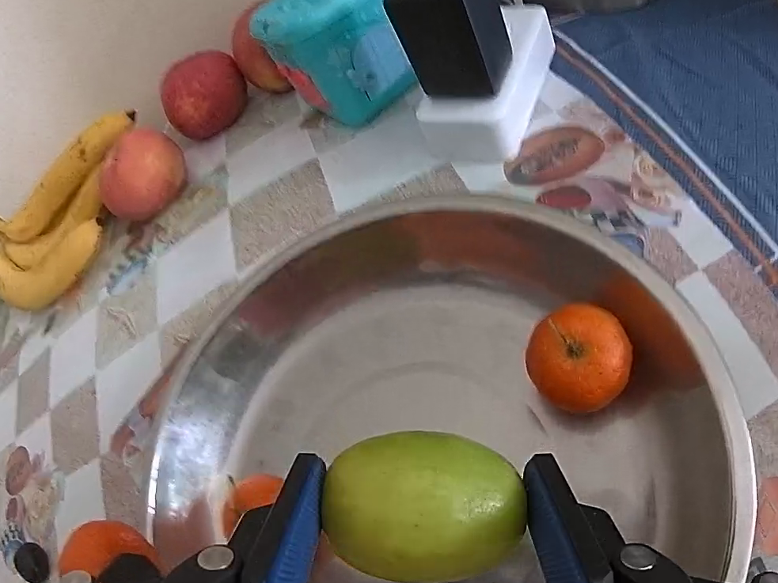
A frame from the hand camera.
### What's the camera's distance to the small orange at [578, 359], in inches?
5.9 in

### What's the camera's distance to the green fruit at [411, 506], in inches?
4.1 in

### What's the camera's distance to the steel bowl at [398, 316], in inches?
8.4 in

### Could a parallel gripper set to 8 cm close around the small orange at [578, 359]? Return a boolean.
true

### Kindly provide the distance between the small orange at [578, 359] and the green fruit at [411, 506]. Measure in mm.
76 mm

